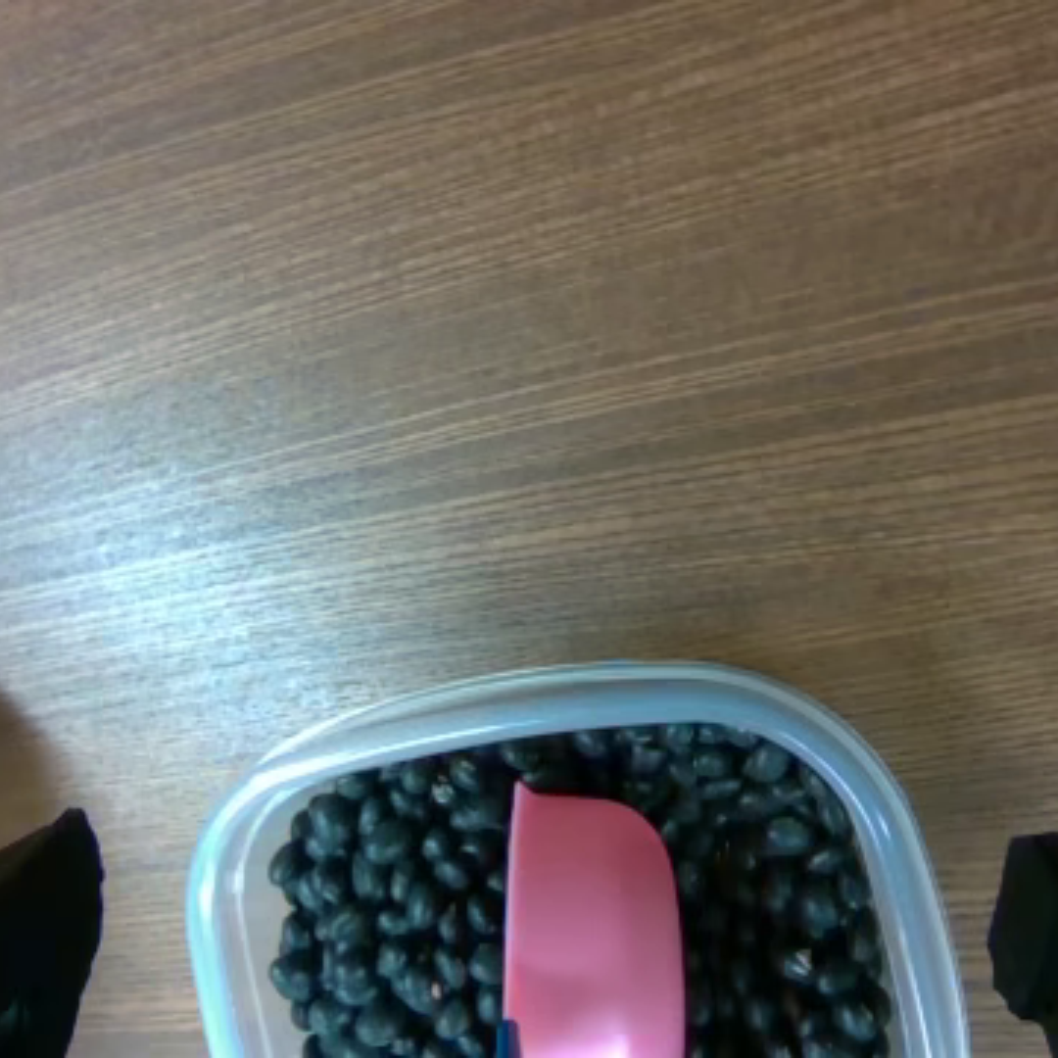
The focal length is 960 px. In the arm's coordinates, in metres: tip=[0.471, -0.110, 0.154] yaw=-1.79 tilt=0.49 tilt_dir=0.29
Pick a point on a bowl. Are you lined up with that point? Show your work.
Bowl: pixel (530, 703)
Where the gripper would land: (684, 706)
Offset right in the image ≈ -0.031 m
Offset up in the image ≈ -0.002 m
Image right, in the arm's axes = (cos(yaw), sin(yaw)) = (cos(-1.79), sin(-1.79)) = (-0.217, -0.976)
Image up, in the arm's axes = (-sin(yaw), cos(yaw)) = (0.976, -0.217)
Move = offset right * image right + offset up * image up = -0.031 * (-0.217, -0.976) + (-0.002) * (0.976, -0.217) = (0.005, 0.031) m
Target = tip + move = (0.471, -0.110) + (0.005, 0.031) = (0.476, -0.079) m
Length of the move = sqrt(0.005^2 + 0.031^2) = 0.031 m
Lined up (within 0.02 m)? 0.031 >= 0.02, so no
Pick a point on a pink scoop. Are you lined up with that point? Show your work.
Pink scoop: pixel (595, 944)
Where the gripper would land: (684, 706)
Offset right in the image ≈ -0.016 m
Offset up in the image ≈ -0.047 m
Image right, in the arm's axes = (cos(yaw), sin(yaw)) = (cos(-1.79), sin(-1.79)) = (-0.217, -0.976)
Image up, in the arm's axes = (-sin(yaw), cos(yaw)) = (0.976, -0.217)
Move = offset right * image right + offset up * image up = -0.016 * (-0.217, -0.976) + (-0.047) * (0.976, -0.217) = (-0.042, 0.026) m
Target = tip + move = (0.471, -0.110) + (-0.042, 0.026) = (0.429, -0.084) m
Length of the move = sqrt((-0.042)^2 + 0.026^2) = 0.049 m
Lined up (within 0.02 m)? 0.049 >= 0.02, so no
